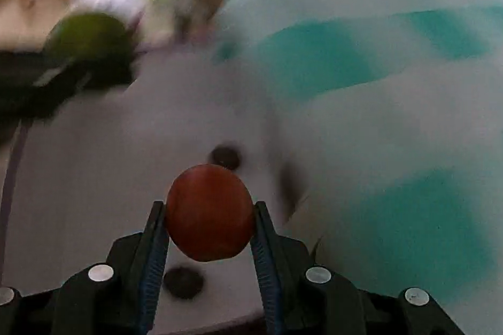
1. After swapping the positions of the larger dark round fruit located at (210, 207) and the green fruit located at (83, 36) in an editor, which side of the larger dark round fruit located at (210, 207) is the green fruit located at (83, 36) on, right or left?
right
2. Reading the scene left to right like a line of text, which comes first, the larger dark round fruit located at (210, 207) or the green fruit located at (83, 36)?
the green fruit
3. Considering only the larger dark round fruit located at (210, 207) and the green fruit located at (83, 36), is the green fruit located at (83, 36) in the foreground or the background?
the background
